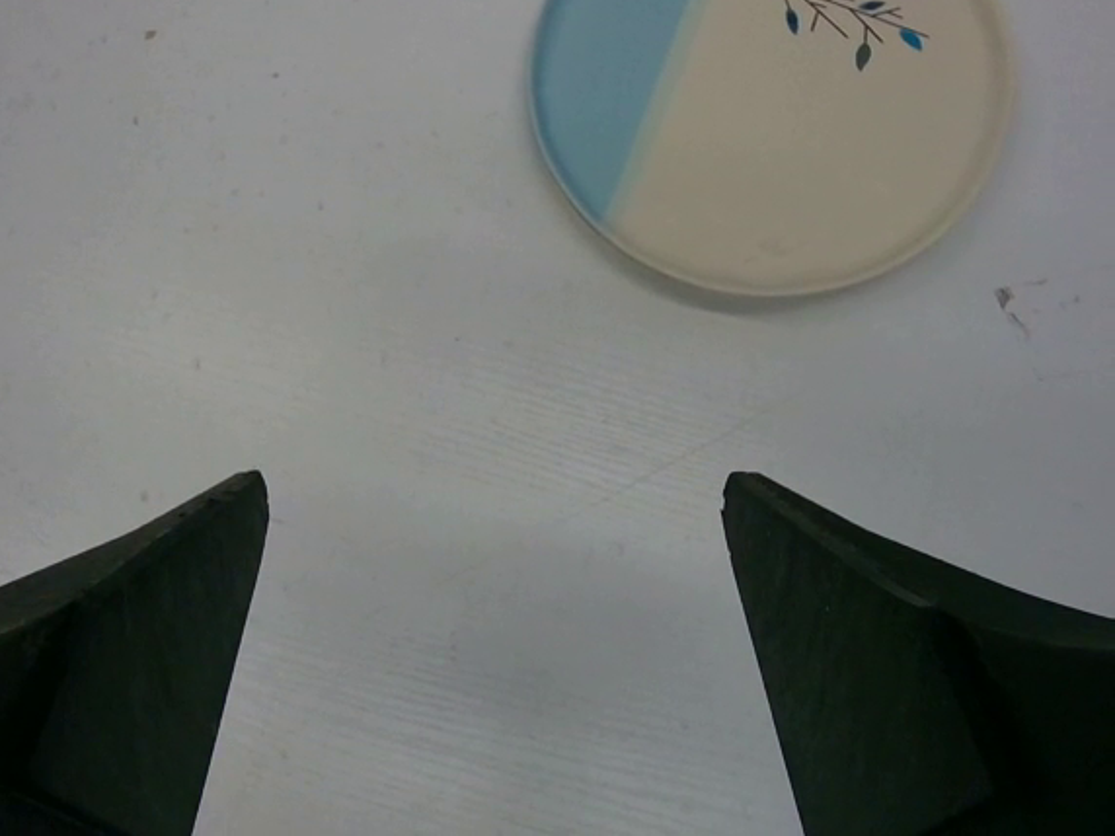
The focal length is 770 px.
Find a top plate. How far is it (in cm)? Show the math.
Location: (774, 80)
Opposite edges: (531, 98), (1012, 98)
Span in pixels = 1012 − 531 = 481 px
True span ≈ 21.9 cm
Distance = focal length × true span ÷ span in pixels = 770 × 21.9 ÷ 481 = 35.1 cm
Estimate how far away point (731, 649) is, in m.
0.319
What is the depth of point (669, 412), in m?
0.337
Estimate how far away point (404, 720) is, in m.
0.322
